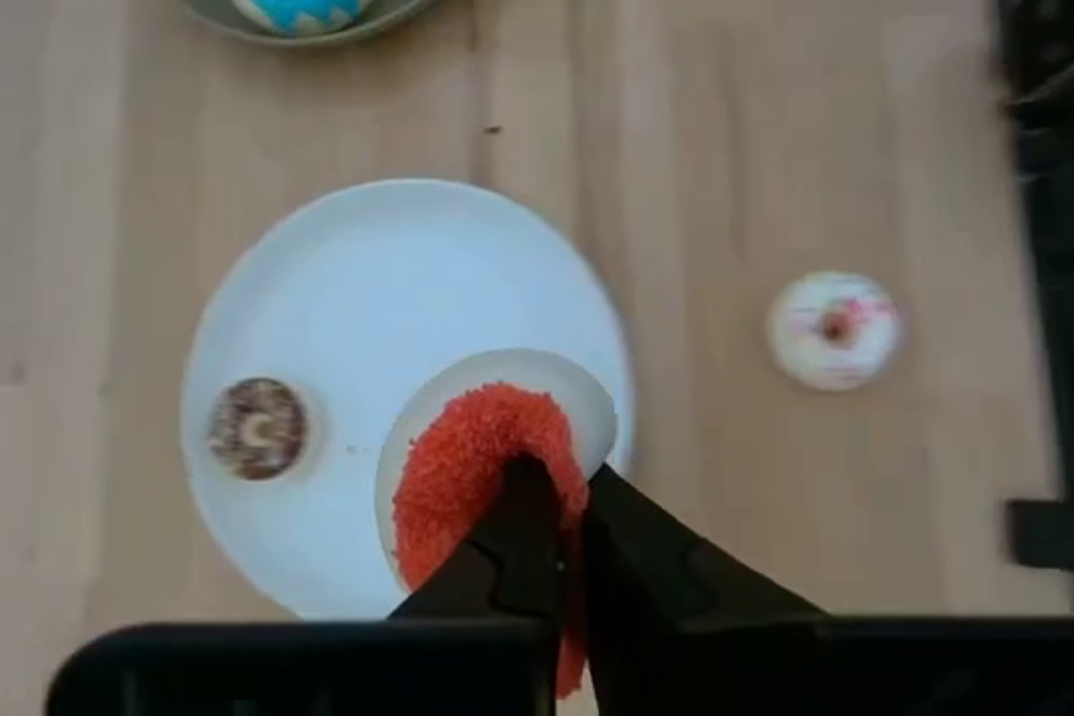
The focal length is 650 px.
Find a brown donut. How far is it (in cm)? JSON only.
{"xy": [259, 426], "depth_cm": 28.8}
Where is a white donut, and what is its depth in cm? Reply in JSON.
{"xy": [836, 329], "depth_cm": 26.5}
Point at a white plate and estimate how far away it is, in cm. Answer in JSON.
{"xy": [351, 261], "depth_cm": 30.3}
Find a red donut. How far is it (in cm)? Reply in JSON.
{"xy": [458, 468], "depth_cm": 10.1}
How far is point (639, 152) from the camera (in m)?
0.304
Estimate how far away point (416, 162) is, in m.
0.317
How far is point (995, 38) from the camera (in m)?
0.289
